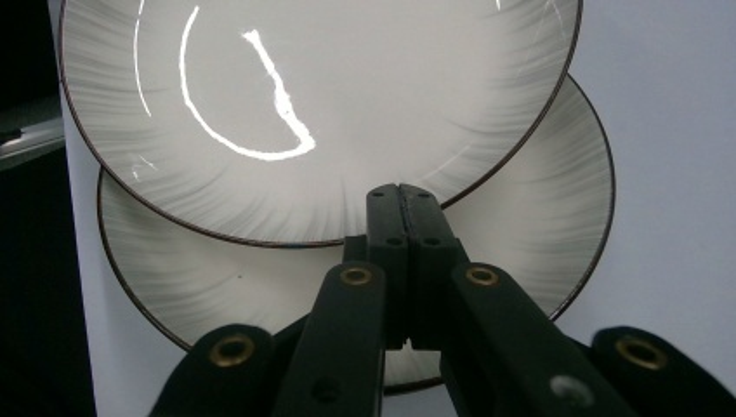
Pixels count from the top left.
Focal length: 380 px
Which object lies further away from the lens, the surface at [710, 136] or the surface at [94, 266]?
surface at [710, 136]
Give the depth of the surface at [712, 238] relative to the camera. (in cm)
15.4
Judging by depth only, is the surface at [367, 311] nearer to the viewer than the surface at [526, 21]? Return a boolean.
true
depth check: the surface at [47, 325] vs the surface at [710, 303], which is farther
surface at [47, 325]
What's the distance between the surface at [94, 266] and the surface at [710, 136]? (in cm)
28.6
